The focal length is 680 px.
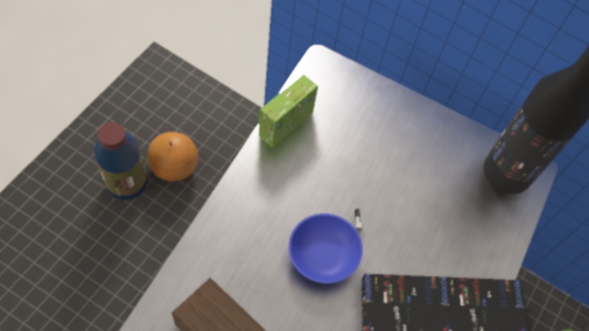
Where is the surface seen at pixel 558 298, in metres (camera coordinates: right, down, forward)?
(0.354, 0.179, 0.881)

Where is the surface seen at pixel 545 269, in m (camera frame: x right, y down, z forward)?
(0.576, 0.240, 1.513)

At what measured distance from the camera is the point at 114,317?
0.826 metres

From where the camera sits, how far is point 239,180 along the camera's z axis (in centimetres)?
92.7

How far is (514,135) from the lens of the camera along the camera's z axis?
0.862 meters

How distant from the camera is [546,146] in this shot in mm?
833

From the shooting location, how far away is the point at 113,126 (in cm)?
80.6

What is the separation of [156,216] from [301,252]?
0.634 feet

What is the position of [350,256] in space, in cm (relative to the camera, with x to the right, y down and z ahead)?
(7.3, 11.9, 87.6)

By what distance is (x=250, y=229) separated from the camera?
0.894 m

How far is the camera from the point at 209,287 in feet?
2.614

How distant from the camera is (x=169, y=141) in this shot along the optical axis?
2.847ft

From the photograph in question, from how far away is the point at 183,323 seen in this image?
2.541 feet
